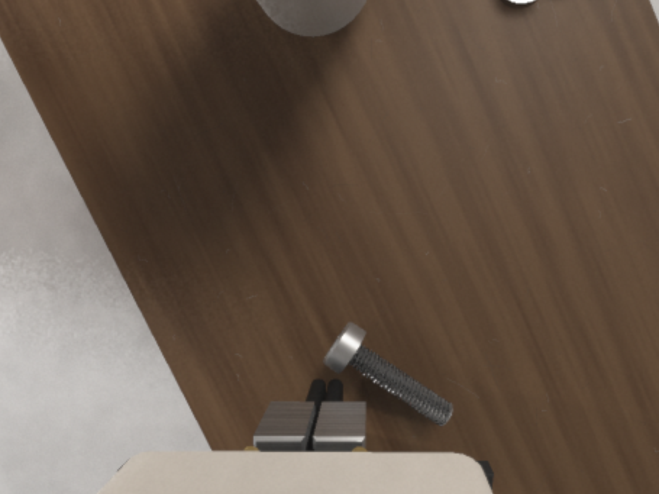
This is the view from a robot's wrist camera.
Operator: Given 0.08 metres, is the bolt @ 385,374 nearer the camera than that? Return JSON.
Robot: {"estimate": false}
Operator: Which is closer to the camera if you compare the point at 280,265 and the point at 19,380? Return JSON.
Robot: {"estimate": "point at 280,265"}
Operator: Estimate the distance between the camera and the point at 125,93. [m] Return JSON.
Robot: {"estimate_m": 0.177}
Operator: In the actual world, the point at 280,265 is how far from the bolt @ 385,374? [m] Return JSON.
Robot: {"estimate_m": 0.073}
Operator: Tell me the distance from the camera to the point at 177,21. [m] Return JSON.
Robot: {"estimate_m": 0.172}
